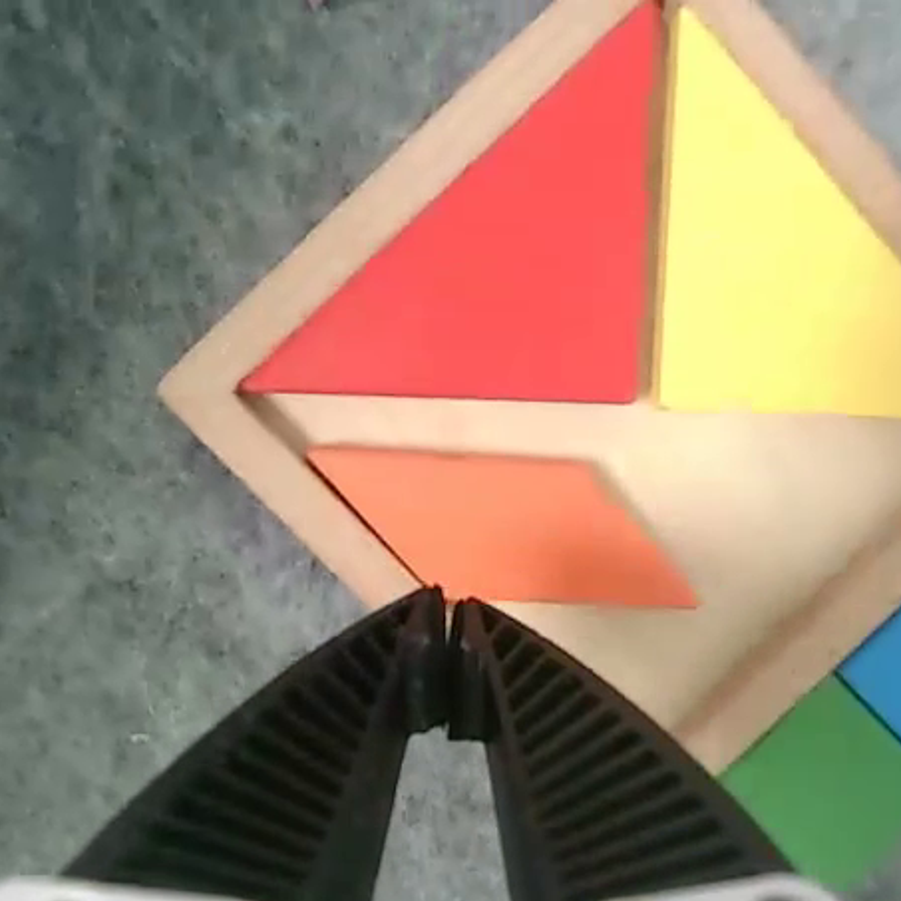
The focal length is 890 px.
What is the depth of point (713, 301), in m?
0.16
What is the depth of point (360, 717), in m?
0.10
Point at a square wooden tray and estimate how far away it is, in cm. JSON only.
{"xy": [836, 516], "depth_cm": 17.3}
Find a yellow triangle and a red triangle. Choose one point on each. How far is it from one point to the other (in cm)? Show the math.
Yellow triangle: at (790, 309), depth ≈ 15.9 cm
Red triangle: at (508, 293), depth ≈ 15.6 cm
Offset across the image ≈ 5.0 cm
Depth offset = 15.9 - 15.6 = 0.3 cm
Distance = sqrt(offset across the image^2 + depth offset^2) = sqrt(5.0^2 + 0.3^2) = 5.0 cm
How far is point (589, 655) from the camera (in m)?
0.17
